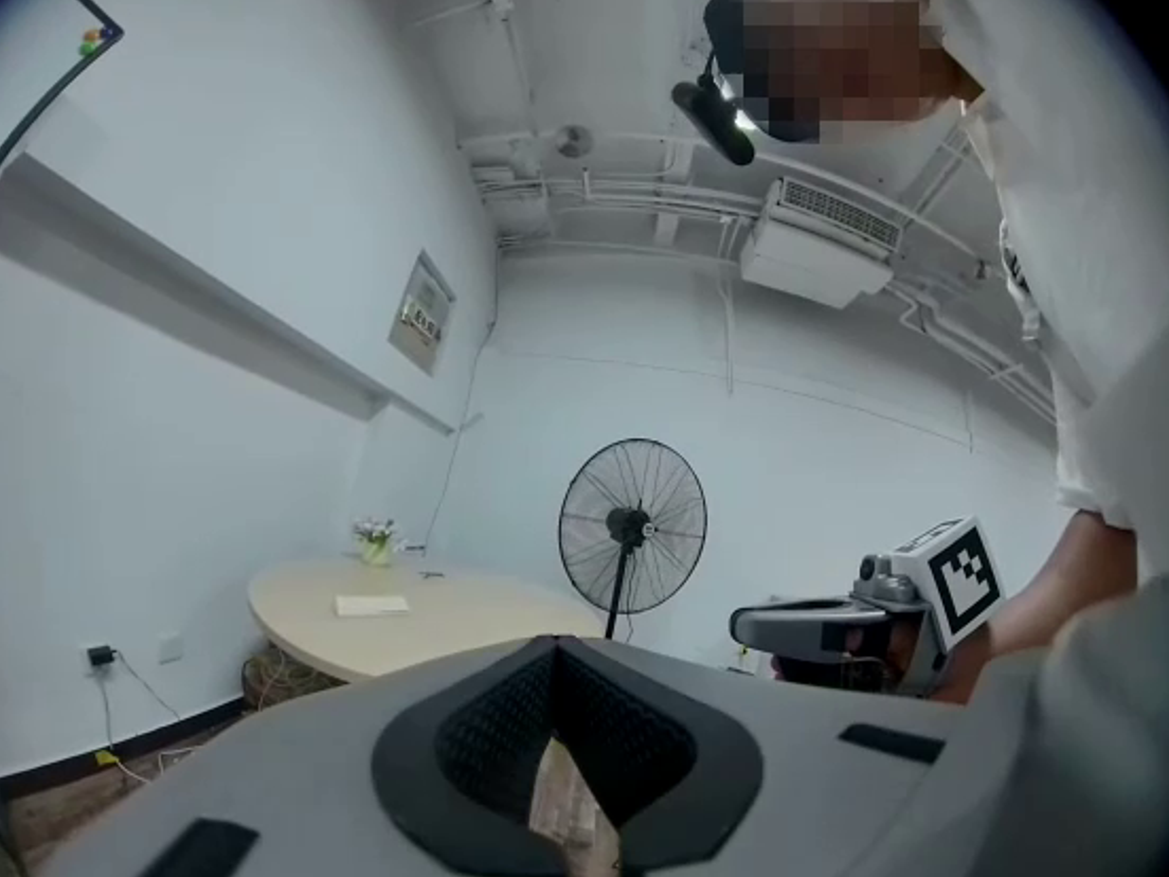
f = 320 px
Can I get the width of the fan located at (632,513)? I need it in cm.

around 70.3 centimeters

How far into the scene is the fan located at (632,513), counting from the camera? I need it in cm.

around 141.8 centimeters

